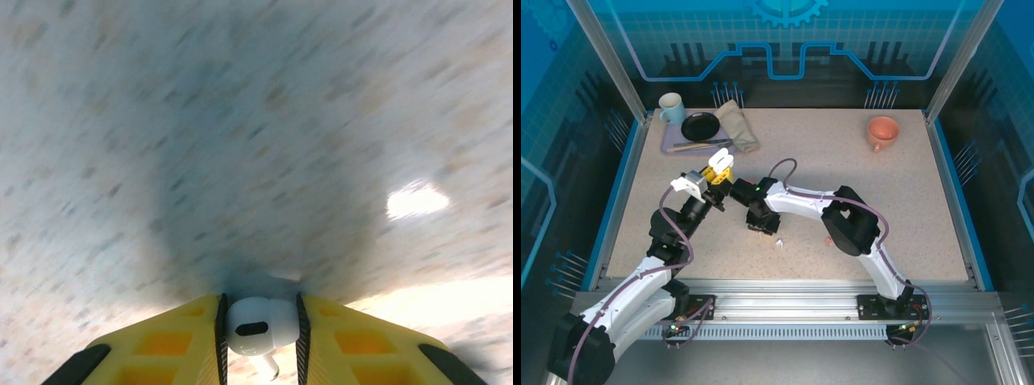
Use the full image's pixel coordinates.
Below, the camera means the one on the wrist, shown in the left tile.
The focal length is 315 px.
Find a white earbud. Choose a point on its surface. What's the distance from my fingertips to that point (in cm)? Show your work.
Where the fingertips would meet: at (262, 311), depth ~ 9.3 cm
White earbud: at (255, 324), depth ~ 8.1 cm
Ahead = object depth - fingertip depth = 8.1 - 9.3 = -1.2 cm
Right of the fingertips ~ -0.2 cm
Down from the fingertips ~ -0.1 cm
Distance = sqrt(ahead**2 + right**2 + down**2) = sqrt((-1.2)**2 + (-0.2)**2 + (-0.1)**2) = 1.2 cm
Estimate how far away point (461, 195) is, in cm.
7.3
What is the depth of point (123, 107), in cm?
7.2
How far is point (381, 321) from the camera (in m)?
0.07
